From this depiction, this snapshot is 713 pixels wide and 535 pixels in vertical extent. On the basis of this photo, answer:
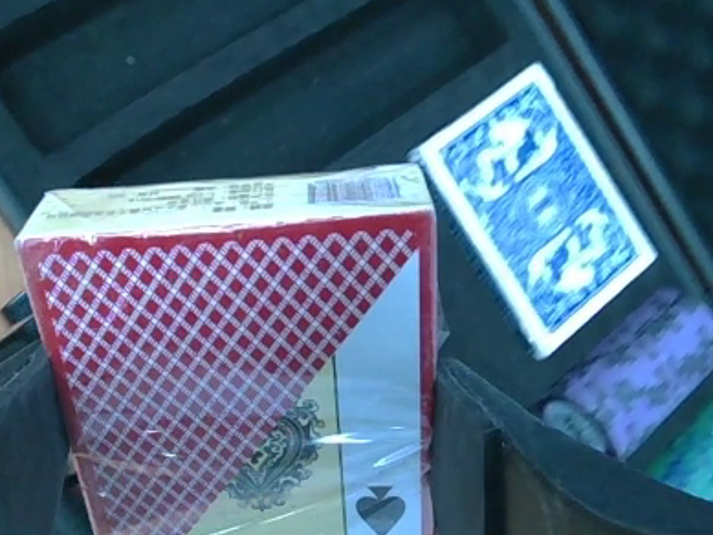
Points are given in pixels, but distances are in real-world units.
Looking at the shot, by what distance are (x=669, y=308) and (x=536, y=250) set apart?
63mm

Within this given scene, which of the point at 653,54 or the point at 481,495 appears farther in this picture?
the point at 653,54

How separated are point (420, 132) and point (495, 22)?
0.060 meters

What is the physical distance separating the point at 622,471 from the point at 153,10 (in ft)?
0.777

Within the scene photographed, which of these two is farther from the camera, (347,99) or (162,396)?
(347,99)

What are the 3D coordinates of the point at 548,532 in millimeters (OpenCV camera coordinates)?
(19, 26, 79)

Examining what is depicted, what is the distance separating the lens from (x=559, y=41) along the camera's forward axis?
0.319 metres

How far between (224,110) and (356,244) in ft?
0.564

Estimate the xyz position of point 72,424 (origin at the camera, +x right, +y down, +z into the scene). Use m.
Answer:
(-0.049, 0.027, 0.131)

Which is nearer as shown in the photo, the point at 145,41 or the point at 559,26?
the point at 145,41

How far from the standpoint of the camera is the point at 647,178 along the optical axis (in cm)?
32.8

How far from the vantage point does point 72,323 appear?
0.123 meters

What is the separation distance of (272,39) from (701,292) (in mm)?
201

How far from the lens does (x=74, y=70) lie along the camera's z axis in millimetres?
260

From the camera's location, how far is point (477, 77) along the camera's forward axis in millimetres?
299

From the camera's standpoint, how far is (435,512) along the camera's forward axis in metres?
0.135

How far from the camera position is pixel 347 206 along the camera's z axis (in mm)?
121

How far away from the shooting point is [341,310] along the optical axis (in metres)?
0.126

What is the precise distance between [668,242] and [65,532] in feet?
0.833

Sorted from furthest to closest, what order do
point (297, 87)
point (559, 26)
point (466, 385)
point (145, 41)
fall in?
point (559, 26)
point (297, 87)
point (145, 41)
point (466, 385)

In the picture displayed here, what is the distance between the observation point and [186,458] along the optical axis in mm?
134

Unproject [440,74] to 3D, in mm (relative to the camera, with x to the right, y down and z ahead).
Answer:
(33, -77, 317)

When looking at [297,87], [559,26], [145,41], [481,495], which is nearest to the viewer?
[481,495]
